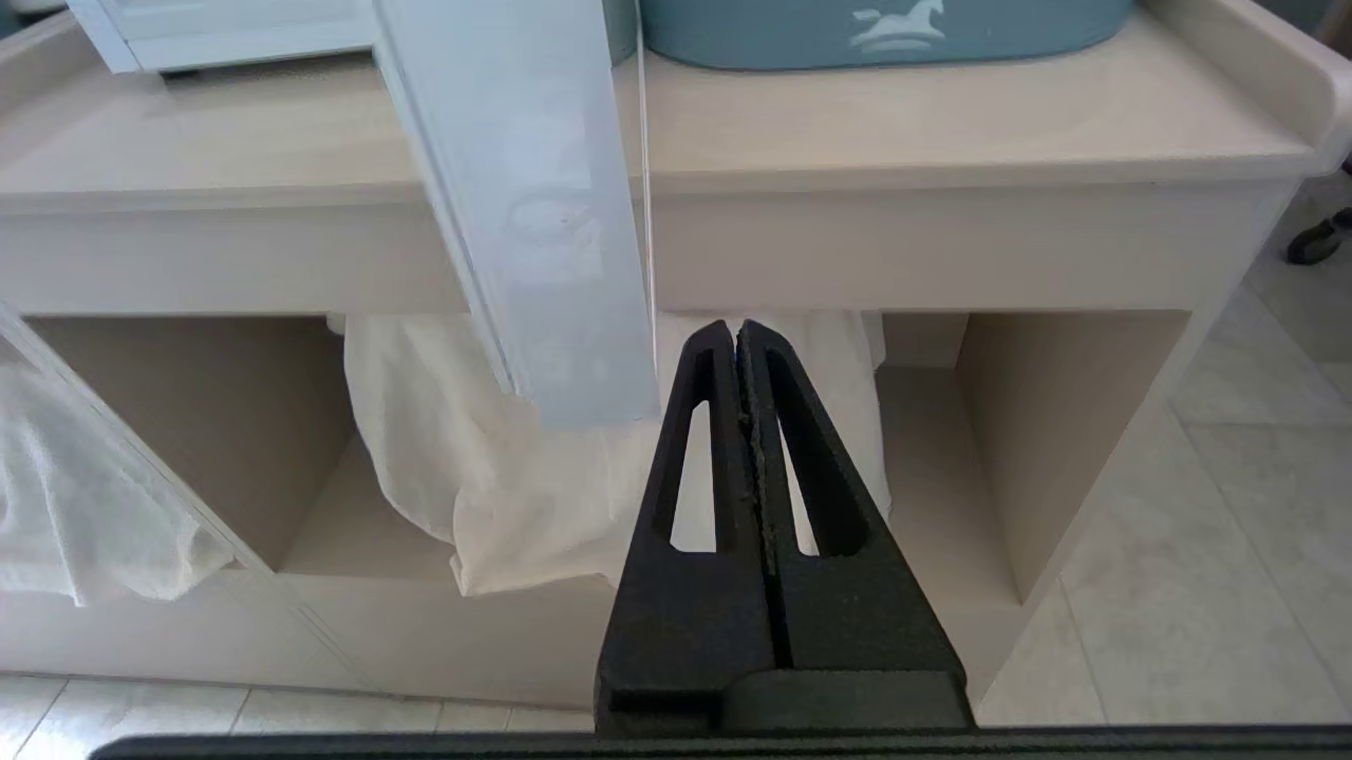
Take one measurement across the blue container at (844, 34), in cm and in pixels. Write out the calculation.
Actual size ≈ 30.0 cm
Edges: (645, 34), (1114, 34)
Size in pixels = 1114 - 645 = 469 px
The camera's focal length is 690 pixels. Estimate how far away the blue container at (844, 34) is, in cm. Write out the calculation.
Distance = focal length · actual size / size in pixels = 690 · 30.0 / 469 = 44.1 cm
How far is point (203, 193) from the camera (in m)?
0.40
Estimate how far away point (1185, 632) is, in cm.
106.0
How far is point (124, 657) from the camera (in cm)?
104.1
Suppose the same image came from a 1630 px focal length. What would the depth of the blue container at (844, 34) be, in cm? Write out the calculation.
Distance = focal length · actual size / size in pixels = 1630 · 30.0 / 469 = 104.3 cm
